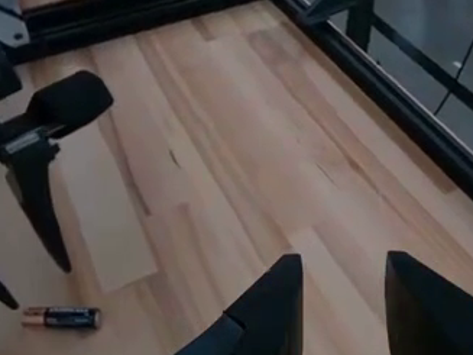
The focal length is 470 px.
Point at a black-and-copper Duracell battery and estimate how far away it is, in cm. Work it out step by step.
Location: (67, 318)
Edges: (22, 318), (100, 318)
Span in pixels = 100 − 22 = 78 px
True span ≈ 5.1 cm
Distance from the camera = focal length × true span ÷ span in pixels = 470 × 5.1 ÷ 78 = 30.7 cm
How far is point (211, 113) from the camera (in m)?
0.46
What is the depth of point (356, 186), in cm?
40.2
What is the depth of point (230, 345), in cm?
6.5
